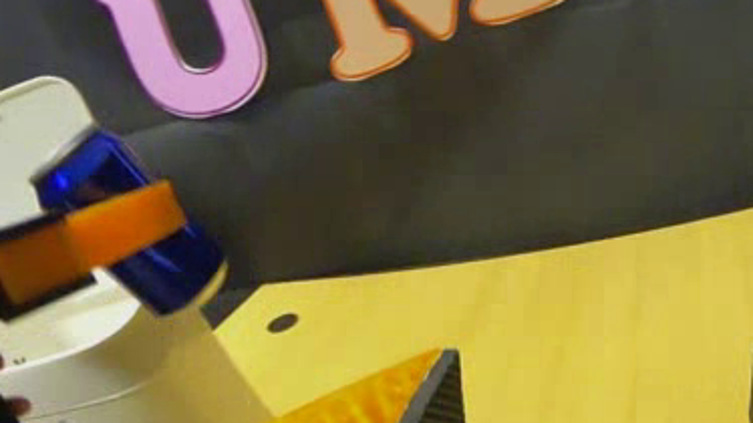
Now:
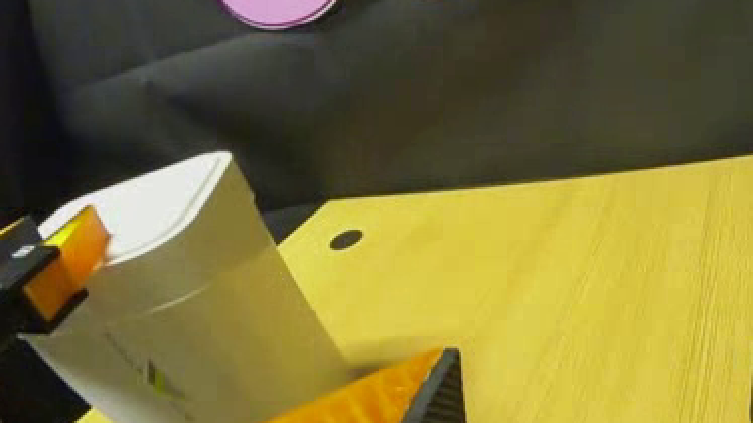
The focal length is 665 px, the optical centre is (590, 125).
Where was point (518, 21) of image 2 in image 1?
[438, 104]
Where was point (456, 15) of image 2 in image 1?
[377, 100]
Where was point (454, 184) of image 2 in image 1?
[383, 268]
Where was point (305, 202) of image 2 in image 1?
[238, 288]
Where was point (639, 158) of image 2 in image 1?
[565, 235]
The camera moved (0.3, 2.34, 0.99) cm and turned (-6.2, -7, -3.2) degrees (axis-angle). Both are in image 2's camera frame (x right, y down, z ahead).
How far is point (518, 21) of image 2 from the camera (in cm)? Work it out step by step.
Match in image 1: (438, 104)
Lens distortion: too large to triangulate
Depth by eye ≈ 87.5 cm
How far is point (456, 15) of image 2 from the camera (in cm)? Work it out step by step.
Match in image 1: (377, 100)
Lens distortion: too large to triangulate
Depth by eye ≈ 88.5 cm
